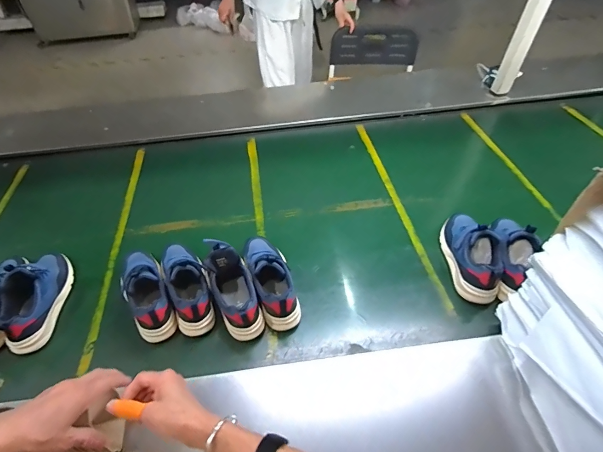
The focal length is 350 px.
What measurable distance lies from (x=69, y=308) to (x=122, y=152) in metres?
0.525

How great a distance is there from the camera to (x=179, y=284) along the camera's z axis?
0.686 m

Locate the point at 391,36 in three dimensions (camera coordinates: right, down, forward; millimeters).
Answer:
(395, -845, 1631)

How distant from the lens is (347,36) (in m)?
1.586

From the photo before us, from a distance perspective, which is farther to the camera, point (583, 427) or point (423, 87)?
point (423, 87)

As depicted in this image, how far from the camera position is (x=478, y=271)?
2.278ft

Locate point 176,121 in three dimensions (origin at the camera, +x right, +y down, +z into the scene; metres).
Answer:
(-0.400, -0.335, 1.098)

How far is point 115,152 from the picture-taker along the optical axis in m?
1.029

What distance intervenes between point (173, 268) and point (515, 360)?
61.1 cm

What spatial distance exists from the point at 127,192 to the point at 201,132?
12.30 inches

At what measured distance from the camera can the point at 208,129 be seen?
1115mm

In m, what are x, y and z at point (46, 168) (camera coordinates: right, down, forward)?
(-0.753, -0.171, 0.972)

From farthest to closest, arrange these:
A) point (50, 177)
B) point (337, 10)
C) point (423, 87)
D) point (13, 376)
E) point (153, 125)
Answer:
point (337, 10)
point (423, 87)
point (153, 125)
point (50, 177)
point (13, 376)

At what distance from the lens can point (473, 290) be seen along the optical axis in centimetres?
73.1

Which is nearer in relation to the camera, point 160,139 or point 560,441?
point 560,441

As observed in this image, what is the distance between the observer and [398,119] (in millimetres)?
1191

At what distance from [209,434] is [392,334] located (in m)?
0.406

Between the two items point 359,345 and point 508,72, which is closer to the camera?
point 359,345

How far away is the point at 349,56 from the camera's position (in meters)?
1.651

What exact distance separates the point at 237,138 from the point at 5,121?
803mm

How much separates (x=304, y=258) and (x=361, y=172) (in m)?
0.336

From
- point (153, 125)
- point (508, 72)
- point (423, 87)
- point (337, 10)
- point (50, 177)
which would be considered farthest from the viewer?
point (337, 10)

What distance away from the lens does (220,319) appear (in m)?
0.683
